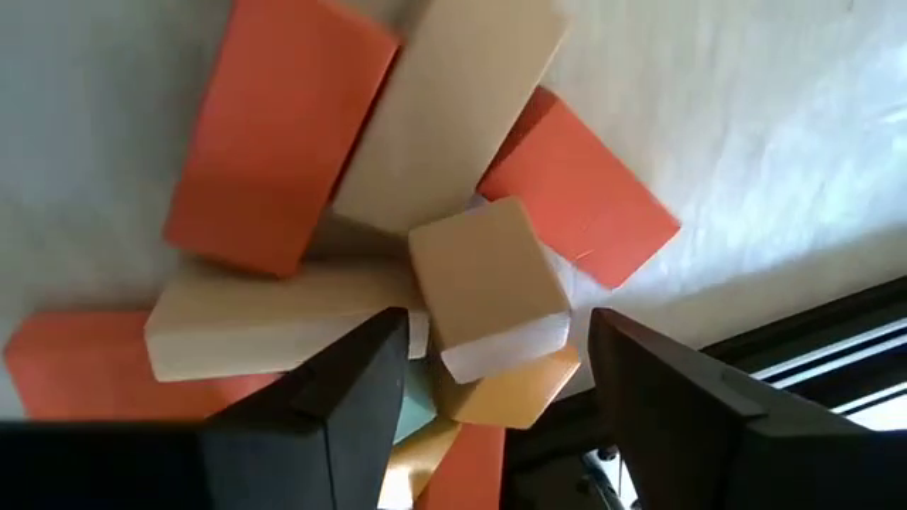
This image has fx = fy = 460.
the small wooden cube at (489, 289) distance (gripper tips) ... 2.1 centimetres
